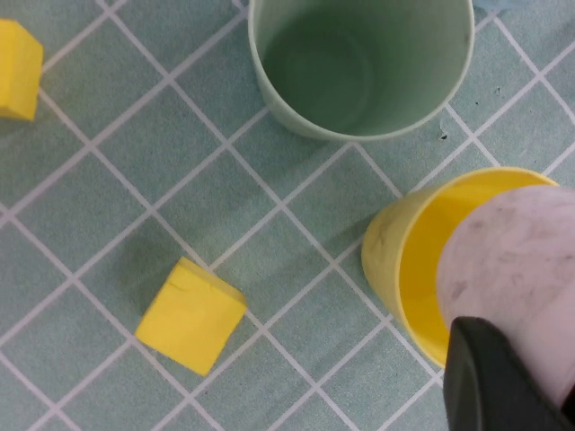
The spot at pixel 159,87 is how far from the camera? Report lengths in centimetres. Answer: The depth is 26.8 centimetres.
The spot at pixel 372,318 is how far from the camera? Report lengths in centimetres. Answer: The depth is 28.5 centimetres.
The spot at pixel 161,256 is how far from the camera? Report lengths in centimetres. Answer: The depth is 26.7 centimetres.
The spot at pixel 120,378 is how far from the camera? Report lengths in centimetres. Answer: The depth is 26.4 centimetres.
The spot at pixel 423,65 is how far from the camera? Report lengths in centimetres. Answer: The depth is 22.3 centimetres.
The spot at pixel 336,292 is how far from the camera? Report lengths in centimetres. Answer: The depth is 28.2 centimetres.
